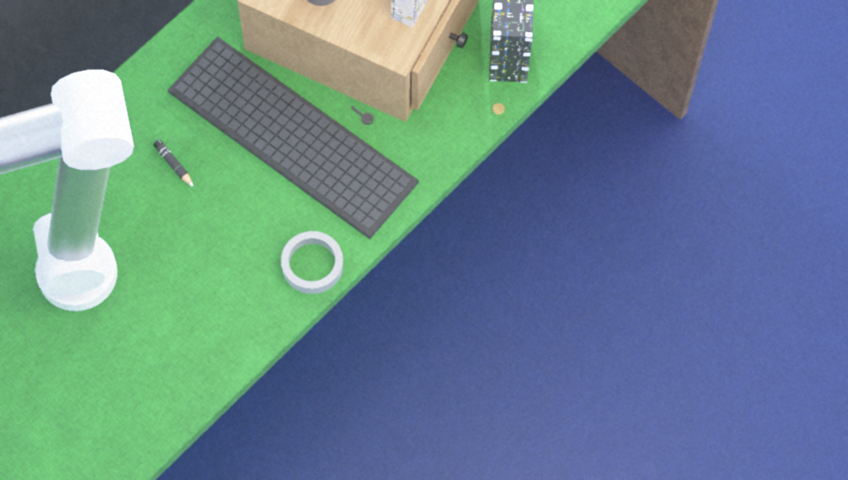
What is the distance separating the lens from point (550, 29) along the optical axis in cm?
358.1

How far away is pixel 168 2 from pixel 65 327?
0.99 metres

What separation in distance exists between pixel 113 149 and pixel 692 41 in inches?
62.43

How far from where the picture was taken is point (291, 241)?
339.9 centimetres

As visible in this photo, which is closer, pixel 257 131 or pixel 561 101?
pixel 257 131

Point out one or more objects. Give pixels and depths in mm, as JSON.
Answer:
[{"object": "marker", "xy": [172, 161], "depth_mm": 3461}]

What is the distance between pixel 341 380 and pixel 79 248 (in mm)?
1083

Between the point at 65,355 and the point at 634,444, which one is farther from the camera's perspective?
the point at 634,444

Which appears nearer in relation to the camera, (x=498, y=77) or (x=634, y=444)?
(x=498, y=77)

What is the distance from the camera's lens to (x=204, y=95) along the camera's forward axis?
3.51m

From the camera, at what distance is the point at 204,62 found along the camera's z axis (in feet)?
11.59

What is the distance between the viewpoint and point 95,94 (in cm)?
288.5

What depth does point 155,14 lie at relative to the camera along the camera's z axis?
13.564ft

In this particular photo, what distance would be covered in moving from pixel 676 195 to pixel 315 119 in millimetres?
1125

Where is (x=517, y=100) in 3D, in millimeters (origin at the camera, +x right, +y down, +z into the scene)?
(157, -235, 3528)

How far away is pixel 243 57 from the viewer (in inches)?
139.32

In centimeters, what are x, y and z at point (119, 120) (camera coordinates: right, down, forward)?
(-42.0, -16.5, 289.0)

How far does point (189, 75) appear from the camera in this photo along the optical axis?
3521 mm
